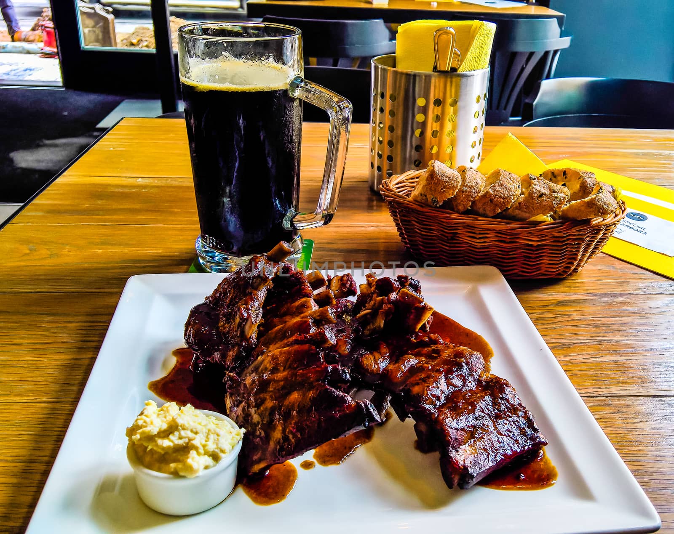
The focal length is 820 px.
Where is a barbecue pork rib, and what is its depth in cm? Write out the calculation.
Position in the image: (278, 360)
Edges: (244, 267), (308, 449)
Span in the image = sqrt((308 - 244)**2 + (449 - 267)**2) = 193 px
True span ~ 11.0 cm
Distance = focal length * true span / span in the image = 820 * 11.0 / 193 = 46.7 cm
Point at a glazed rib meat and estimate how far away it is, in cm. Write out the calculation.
Position in the image: (339, 354)
Edges: (188, 319), (544, 437)
Span in the image = sqrt((544 - 188)**2 + (437 - 319)**2) = 375 px
True span ~ 21.1 cm
Distance = focal length * true span / span in the image = 820 * 21.1 / 375 = 46.1 cm
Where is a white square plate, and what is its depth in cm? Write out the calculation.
Position in the image: (373, 469)
Edges: (70, 427), (613, 450)
Span in the image = sqrt((613 - 70)**2 + (450 - 427)**2) = 543 px
True span ~ 28.8 cm
Distance = focal length * true span / span in the image = 820 * 28.8 / 543 = 43.5 cm
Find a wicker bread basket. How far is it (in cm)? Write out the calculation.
Position in the image: (495, 237)
Edges: (394, 219), (598, 251)
Span in the image = sqrt((598 - 394)**2 + (251 - 219)**2) = 206 px
True span ~ 15.2 cm
Distance = focal length * true span / span in the image = 820 * 15.2 / 206 = 60.5 cm
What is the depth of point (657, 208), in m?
0.737
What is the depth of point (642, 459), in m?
0.447
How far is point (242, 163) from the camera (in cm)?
56.1
